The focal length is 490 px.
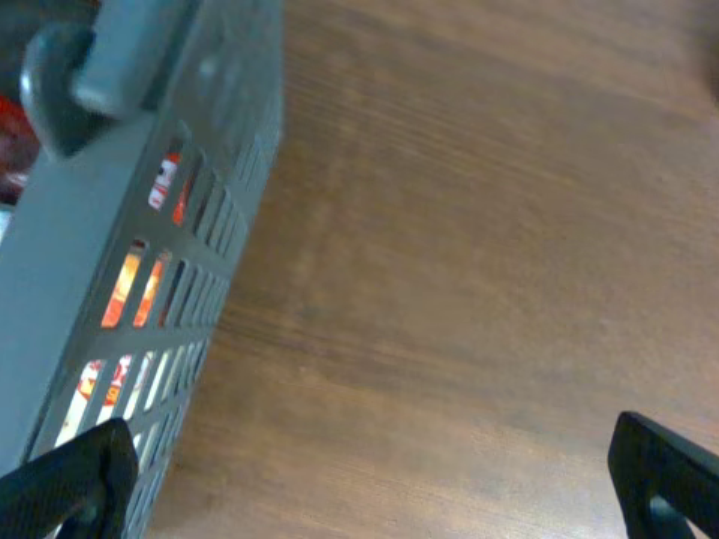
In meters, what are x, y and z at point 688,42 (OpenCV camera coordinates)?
(0.274, -0.189, 0.392)

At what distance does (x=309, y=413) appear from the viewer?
0.346 meters

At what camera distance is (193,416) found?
13.52 inches

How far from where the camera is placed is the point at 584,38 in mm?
391

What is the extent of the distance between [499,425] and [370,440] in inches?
3.69

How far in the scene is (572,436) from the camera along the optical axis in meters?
0.348

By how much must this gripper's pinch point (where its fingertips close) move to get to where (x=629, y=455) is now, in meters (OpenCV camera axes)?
(0.048, 0.001, -0.008)

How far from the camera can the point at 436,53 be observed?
15.22 inches

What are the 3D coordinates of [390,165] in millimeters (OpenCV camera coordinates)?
(24, -80, 373)

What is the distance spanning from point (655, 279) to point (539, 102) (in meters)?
0.165

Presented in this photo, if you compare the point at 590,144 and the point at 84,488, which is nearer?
the point at 84,488

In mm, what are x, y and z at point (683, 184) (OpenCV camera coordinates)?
(258, -68, 375)

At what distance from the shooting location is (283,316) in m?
0.355

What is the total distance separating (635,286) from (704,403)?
0.100 metres

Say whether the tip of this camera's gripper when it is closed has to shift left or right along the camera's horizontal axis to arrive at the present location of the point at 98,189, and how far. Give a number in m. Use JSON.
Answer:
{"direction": "left", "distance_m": 0.061}

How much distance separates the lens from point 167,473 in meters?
0.336

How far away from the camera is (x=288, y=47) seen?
0.385 metres

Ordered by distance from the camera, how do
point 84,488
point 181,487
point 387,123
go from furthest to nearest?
point 387,123
point 181,487
point 84,488

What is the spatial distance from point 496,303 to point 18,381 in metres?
0.309

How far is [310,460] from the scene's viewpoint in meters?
0.341

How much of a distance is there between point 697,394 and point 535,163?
8.37 inches

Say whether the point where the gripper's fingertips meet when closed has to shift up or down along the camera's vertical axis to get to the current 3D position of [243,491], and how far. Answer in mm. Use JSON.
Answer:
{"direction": "down", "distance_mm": 120}

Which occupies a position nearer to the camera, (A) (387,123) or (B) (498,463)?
(B) (498,463)

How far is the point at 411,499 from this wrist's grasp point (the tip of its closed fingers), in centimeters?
27.8

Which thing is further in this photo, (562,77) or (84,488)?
(562,77)

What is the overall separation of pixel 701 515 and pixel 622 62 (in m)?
0.416

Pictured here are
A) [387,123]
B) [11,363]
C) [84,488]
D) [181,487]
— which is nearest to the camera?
[84,488]
